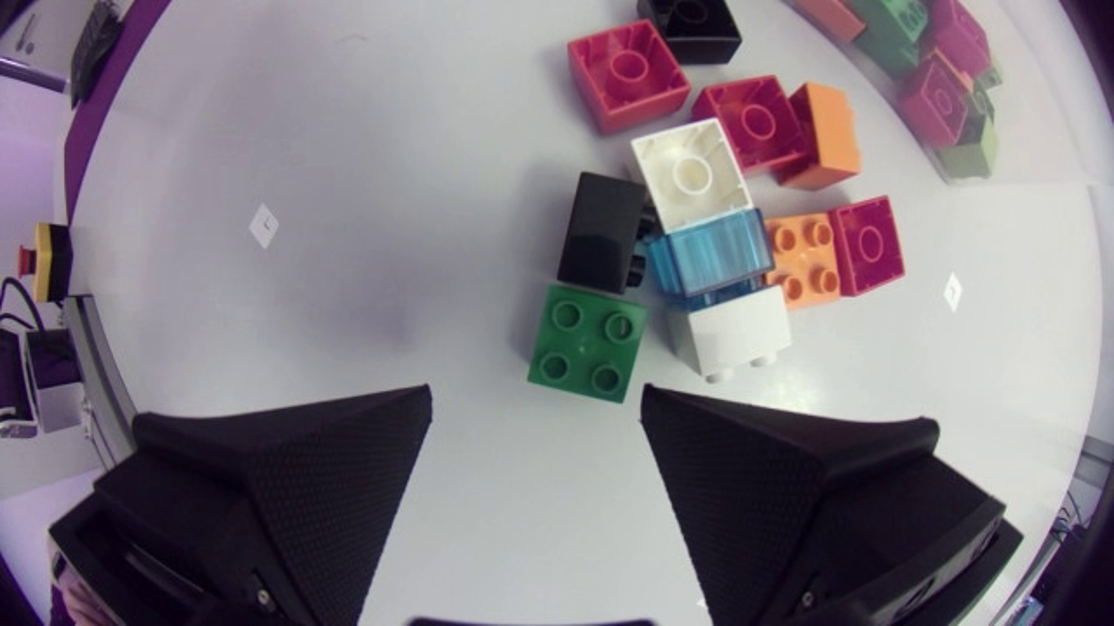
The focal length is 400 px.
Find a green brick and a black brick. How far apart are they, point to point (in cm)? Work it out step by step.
Green brick: pixel (589, 341), depth ~ 12.0 cm
Black brick: pixel (606, 233), depth ~ 10.7 cm
Offset across the image ~ 3.1 cm
Depth offset = 12.0 - 10.7 = 1.3 cm
Straight-line distance = sqrt(offset across the image**2 + depth offset**2) = sqrt(3.1**2 + 1.3**2) = 3.4 cm
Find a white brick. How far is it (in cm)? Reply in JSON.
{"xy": [731, 331], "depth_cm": 10.4}
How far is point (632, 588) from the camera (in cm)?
13.9
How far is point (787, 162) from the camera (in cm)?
11.1
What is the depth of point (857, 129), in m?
0.12
